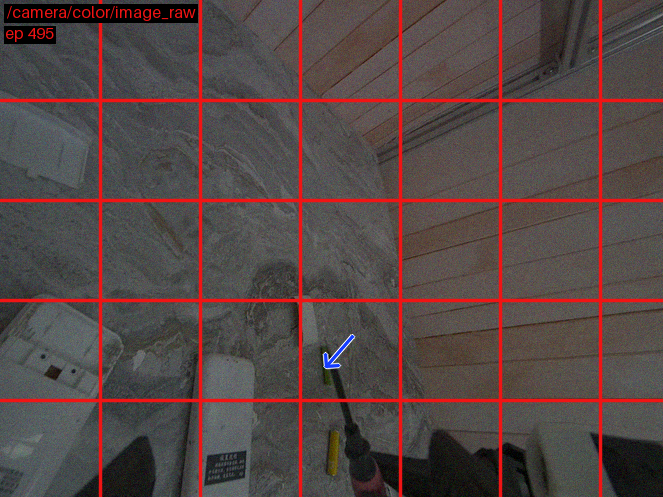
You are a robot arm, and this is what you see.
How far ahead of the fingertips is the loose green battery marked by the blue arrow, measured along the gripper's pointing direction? 22.5 centimetres.
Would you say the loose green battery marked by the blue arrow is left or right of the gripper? Right.
